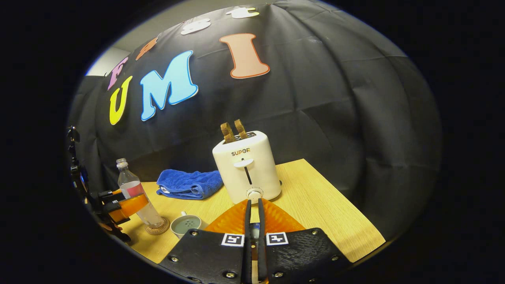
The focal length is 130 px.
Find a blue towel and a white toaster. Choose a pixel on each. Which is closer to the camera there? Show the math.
Blue towel: at (183, 185), depth ≈ 37.4 cm
White toaster: at (242, 156), depth ≈ 23.1 cm
Depths: 23.1 < 37.4
Answer: white toaster
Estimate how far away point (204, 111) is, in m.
0.443
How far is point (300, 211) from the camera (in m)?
0.197
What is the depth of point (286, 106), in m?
0.459
